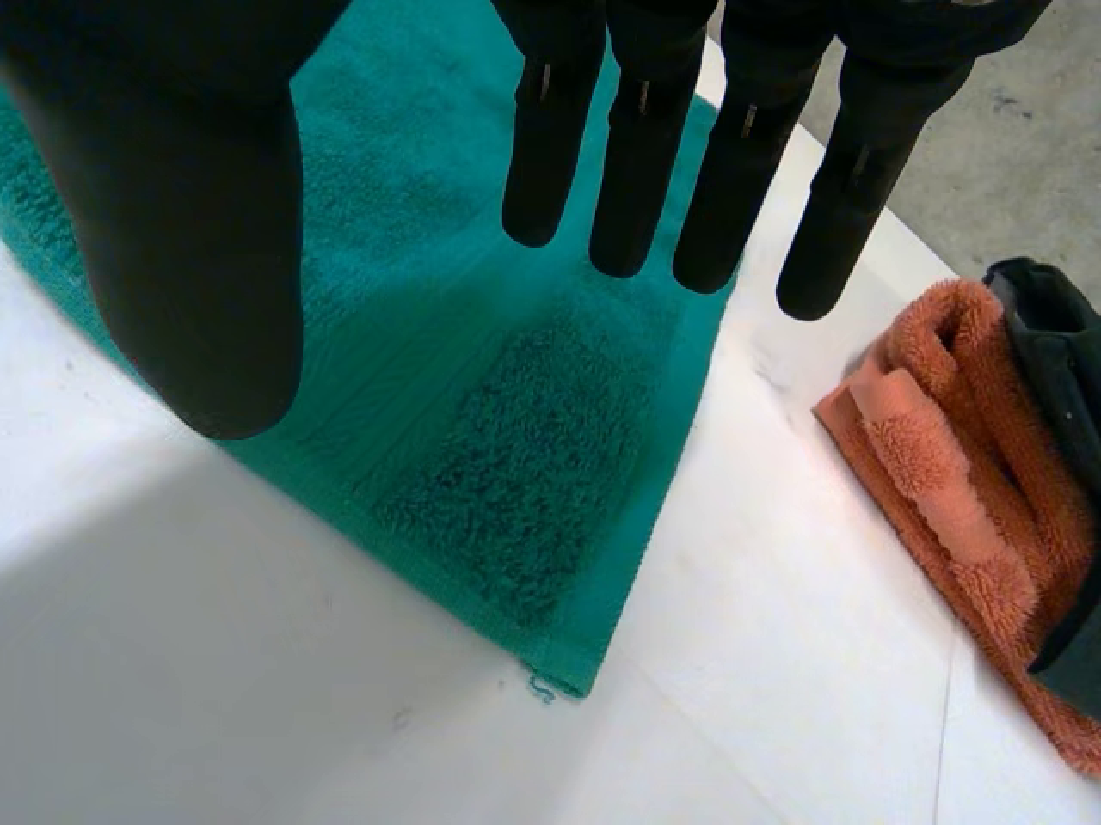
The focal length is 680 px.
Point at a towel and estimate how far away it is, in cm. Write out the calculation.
Position in the image: (934, 421)
Edges: (936, 585), (1080, 488)
Apparent size = sqrt((1080 - 936)^2 + (585 - 488)^2) = 174 px
Real size: about 5.8 cm
Distance = focal length * real size / apparent size = 680 * 5.8 / 174 = 22.7 cm
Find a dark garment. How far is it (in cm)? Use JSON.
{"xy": [1034, 308], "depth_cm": 28.8}
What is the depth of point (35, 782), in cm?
11.0
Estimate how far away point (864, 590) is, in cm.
23.5
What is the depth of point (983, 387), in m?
0.26
